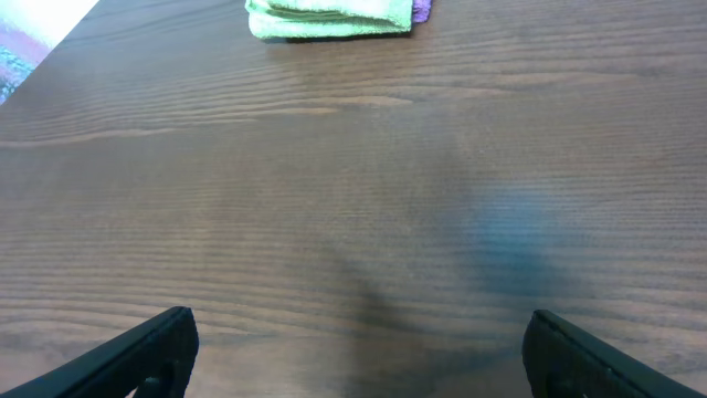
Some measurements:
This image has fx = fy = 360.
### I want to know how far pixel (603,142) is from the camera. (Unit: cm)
It's 22.7 centimeters away.

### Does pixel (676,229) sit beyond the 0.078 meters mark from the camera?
Yes.

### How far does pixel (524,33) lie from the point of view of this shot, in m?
Maybe 0.304 meters.

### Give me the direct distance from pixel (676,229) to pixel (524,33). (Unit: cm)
My estimate is 19.7 centimeters.

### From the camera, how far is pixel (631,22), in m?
Approximately 0.283 meters.

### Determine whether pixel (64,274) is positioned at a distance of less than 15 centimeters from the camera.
No.

